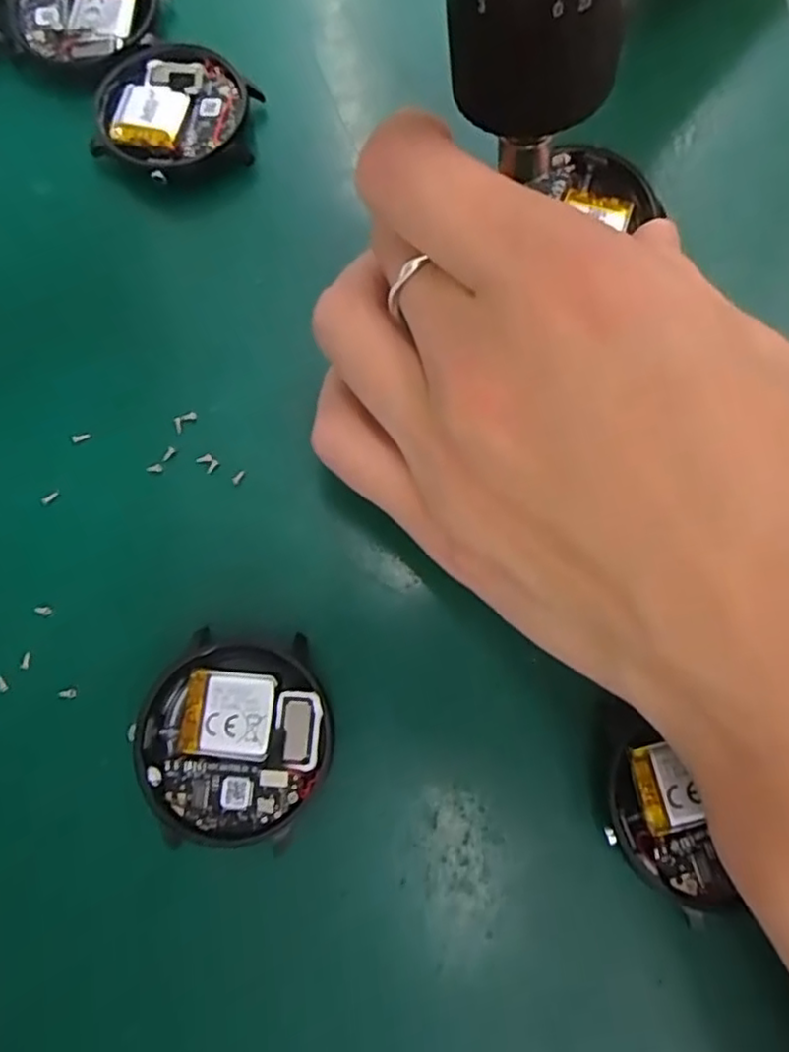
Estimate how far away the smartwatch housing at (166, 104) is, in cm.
19.6
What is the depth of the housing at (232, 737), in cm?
15.1
